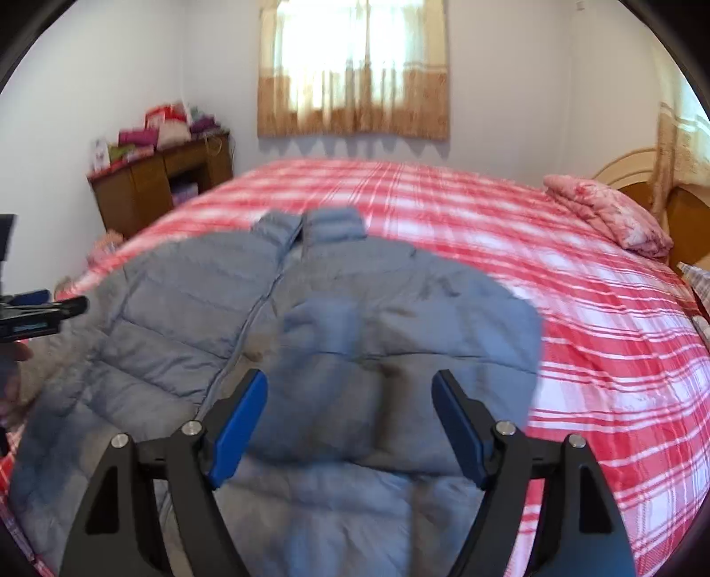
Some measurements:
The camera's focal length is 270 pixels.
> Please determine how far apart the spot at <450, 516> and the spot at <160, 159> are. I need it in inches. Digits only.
82.7
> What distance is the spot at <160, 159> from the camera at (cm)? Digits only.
132.7
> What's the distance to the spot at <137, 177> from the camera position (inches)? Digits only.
46.9
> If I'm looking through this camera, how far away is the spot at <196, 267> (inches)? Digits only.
13.3
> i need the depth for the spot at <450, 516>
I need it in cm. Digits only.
12.0
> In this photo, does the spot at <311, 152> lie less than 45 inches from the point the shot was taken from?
No.
